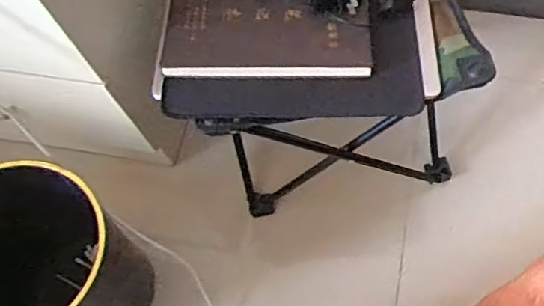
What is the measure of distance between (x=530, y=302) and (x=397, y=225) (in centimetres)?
43.5

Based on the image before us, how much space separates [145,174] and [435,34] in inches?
22.52

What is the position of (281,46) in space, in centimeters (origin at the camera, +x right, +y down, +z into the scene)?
(1.3, -12.1, 66.3)

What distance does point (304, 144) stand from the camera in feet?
2.462

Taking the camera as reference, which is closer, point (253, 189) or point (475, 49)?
point (475, 49)

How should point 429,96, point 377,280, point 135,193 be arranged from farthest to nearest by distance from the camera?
point 135,193 > point 377,280 > point 429,96

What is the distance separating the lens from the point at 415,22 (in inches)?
27.07

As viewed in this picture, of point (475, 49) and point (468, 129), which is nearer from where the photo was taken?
point (475, 49)

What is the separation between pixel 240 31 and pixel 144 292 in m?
0.430

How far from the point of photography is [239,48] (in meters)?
0.667

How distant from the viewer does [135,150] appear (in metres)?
0.991

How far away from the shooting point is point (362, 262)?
0.882 m

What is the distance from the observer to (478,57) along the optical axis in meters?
0.632

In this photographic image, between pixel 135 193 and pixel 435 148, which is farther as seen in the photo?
pixel 135 193

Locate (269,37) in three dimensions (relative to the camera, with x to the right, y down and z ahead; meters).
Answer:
(-0.001, -0.132, 0.671)

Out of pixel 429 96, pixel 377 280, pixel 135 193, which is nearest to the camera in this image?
pixel 429 96

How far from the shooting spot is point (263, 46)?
0.667 m

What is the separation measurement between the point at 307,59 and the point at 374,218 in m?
0.340

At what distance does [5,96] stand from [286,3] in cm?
40.3

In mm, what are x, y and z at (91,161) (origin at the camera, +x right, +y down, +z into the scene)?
(-289, 16, 972)

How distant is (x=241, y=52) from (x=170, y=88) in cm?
8.9

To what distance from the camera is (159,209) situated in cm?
107.3

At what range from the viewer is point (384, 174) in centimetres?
89.3
